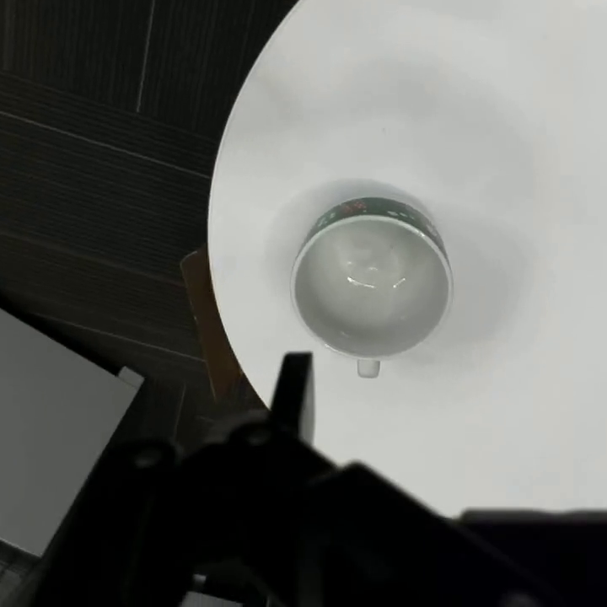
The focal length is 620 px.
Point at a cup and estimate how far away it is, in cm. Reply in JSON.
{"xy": [370, 276], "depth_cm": 52.6}
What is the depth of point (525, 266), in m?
0.53
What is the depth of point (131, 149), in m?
1.18
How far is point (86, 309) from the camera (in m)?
1.34
